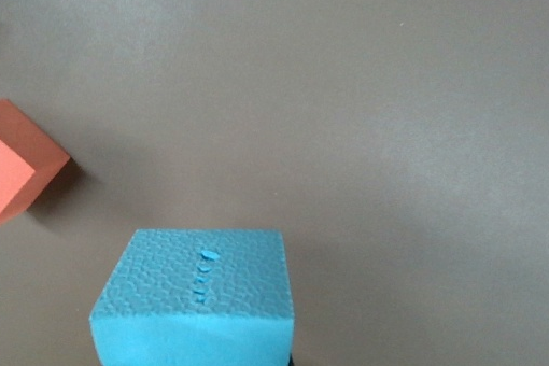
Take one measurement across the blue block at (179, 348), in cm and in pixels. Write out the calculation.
True size ≈ 5.7 cm
Opposite edges: (96, 348), (291, 348)
Size in pixels = 291 - 96 = 195 px
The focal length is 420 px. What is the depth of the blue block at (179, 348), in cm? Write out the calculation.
Distance = focal length · true size / size in pixels = 420 · 5.7 / 195 = 12.3 cm
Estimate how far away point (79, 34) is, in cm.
29.2
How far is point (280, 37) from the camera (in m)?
0.289
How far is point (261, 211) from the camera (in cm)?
32.6
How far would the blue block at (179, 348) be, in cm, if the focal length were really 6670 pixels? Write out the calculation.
Distance = focal length · true size / size in pixels = 6670 · 5.7 / 195 = 195.0 cm
